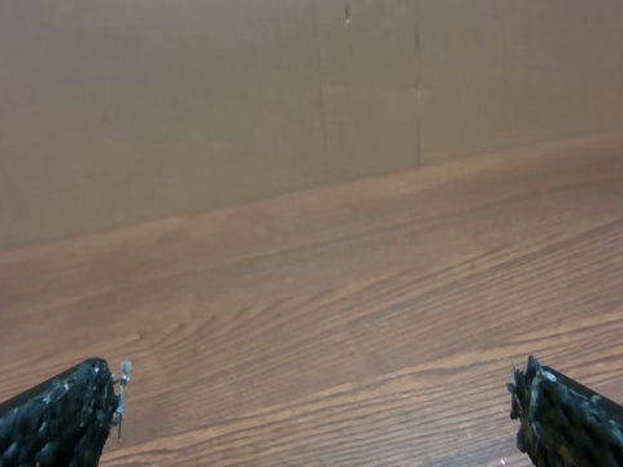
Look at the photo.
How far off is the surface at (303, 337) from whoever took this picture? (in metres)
0.356 metres.
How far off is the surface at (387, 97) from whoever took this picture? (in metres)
0.605 metres.
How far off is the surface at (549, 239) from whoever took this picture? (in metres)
0.435 metres.
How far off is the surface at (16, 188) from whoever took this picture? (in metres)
0.555 metres.
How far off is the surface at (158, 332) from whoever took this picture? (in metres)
0.387 metres.
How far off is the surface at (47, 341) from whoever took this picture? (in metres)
0.396 metres.
